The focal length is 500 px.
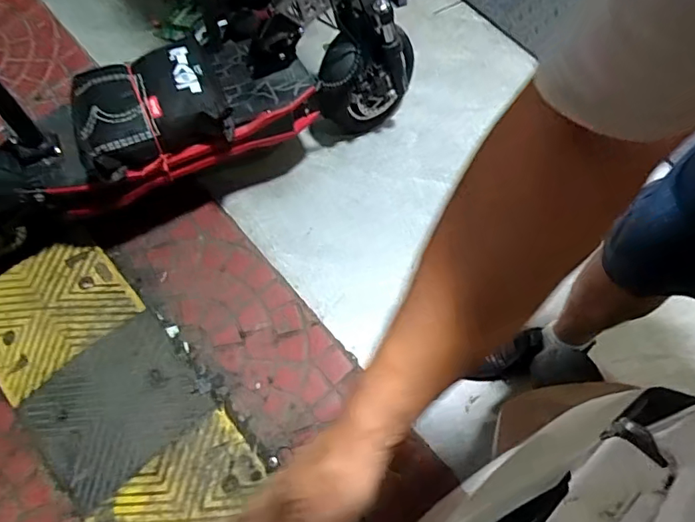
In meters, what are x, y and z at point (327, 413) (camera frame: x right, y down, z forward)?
(-0.038, 0.286, 0.945)

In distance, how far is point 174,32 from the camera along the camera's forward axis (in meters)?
1.27

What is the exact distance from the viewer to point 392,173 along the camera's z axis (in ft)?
3.83

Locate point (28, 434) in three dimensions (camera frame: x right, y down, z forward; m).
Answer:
(-0.596, 0.324, 0.938)

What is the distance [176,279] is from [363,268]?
0.39m

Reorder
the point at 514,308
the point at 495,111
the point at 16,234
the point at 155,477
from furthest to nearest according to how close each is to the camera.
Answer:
the point at 495,111 > the point at 16,234 > the point at 155,477 > the point at 514,308

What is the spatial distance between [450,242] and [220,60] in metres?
0.85

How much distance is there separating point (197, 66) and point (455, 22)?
798mm

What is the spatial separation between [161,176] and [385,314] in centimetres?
50.7

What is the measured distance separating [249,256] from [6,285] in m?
0.49

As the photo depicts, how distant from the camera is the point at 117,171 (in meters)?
0.88

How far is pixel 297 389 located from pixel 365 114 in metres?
0.61

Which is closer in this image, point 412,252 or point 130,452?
point 130,452

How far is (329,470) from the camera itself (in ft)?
1.12

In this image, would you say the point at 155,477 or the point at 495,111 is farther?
the point at 495,111

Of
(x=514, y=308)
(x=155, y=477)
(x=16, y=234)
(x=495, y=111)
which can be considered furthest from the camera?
(x=495, y=111)

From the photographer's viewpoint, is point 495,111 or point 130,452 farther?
point 495,111

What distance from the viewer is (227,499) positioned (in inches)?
34.59

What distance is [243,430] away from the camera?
0.94m

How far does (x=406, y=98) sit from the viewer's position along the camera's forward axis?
4.066 ft

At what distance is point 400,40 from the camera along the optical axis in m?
1.00

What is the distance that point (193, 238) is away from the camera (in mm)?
1072

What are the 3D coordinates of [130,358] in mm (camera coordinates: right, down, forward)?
(-421, 189, 973)
